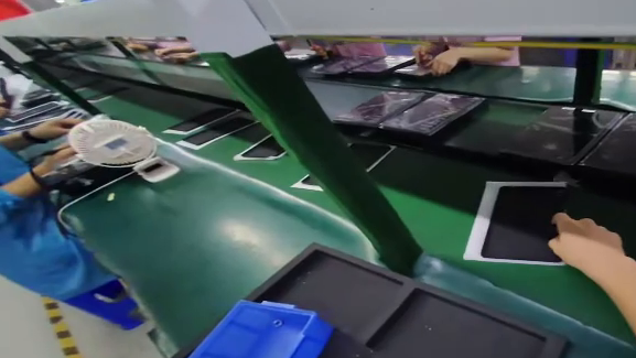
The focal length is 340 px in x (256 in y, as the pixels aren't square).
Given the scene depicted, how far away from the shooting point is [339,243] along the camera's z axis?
615 mm

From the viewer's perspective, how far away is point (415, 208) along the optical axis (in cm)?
63.7

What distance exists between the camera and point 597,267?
289mm

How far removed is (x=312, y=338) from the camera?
0.437 m

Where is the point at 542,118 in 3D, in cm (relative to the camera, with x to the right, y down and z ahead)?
(47.8, -19.6, 68.5)

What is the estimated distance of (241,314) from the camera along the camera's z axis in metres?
0.518

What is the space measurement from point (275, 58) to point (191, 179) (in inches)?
33.57

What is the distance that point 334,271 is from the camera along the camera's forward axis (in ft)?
1.820

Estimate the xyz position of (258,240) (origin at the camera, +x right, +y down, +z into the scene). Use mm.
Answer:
(-102, 154, 740)

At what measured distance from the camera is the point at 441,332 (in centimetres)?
38.3

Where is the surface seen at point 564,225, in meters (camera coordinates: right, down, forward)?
(0.307, 0.078, 0.375)

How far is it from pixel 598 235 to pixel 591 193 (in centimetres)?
16.9

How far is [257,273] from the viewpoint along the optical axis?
0.653 metres

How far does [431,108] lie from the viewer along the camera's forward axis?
94.0cm

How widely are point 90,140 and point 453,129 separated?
90.3 centimetres
